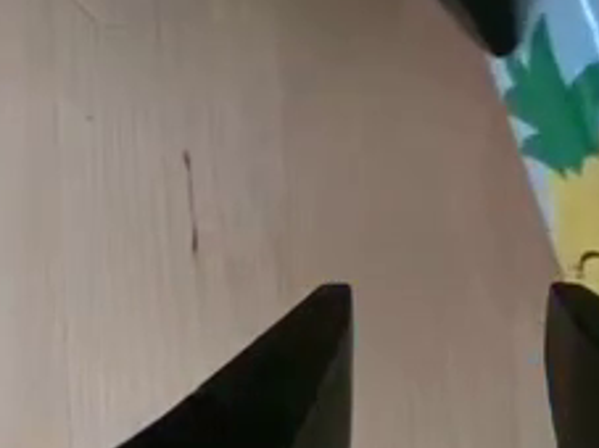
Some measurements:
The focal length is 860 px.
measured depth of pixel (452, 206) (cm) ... 17.8
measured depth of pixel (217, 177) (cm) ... 17.9
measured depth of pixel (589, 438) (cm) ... 8.9
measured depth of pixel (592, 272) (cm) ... 13.2
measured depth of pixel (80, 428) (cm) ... 18.5
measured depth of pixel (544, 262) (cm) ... 17.8
